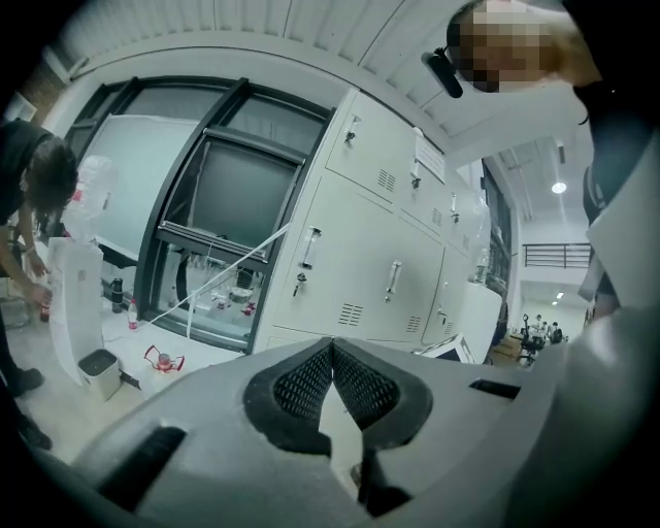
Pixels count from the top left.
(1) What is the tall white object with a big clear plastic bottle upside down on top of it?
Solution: It is a water dispenser.
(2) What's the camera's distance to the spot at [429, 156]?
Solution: approx. 22.4 inches
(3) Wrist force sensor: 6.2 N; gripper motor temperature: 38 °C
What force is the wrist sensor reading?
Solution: The wrist force sensor reads 6.2 N.
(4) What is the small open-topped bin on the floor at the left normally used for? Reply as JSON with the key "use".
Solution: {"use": "holding rubbish"}
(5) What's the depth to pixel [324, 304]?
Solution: approx. 16.3 inches
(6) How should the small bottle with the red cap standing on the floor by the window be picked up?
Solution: Grip gently around the middle, keeping it upright.
